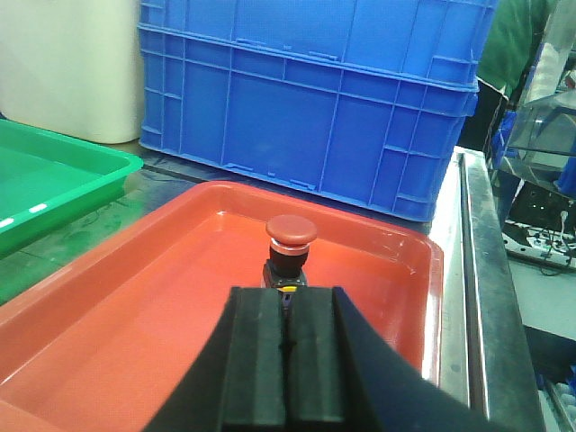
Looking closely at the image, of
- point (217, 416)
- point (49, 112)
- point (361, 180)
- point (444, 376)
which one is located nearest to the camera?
point (217, 416)

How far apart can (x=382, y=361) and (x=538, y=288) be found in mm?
2152

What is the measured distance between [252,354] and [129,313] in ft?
0.88

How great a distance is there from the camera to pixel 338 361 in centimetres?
8.9

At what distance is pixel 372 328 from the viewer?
0.10 meters

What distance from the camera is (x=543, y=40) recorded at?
0.73m

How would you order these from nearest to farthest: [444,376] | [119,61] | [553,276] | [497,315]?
[444,376] < [497,315] < [119,61] < [553,276]

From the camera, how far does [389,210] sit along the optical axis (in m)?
0.54

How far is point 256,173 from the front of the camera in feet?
1.92

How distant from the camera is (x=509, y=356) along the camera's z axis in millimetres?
312

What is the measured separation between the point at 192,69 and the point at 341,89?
194mm

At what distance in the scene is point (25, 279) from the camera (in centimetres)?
34.4

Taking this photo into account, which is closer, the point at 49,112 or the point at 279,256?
the point at 279,256

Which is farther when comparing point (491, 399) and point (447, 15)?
point (447, 15)

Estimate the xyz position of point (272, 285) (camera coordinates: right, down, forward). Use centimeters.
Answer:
(-1.1, 6.0, 32.2)

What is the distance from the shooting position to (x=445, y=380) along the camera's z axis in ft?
1.02

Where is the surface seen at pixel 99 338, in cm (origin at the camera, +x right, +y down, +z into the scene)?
(-12.6, 9.2, 30.2)

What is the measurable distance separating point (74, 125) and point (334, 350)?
629 millimetres

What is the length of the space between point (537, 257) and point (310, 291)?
2294mm

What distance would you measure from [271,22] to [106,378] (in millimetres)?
404

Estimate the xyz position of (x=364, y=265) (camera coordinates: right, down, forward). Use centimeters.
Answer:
(7.5, 6.1, 43.0)

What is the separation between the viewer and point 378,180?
0.53 metres
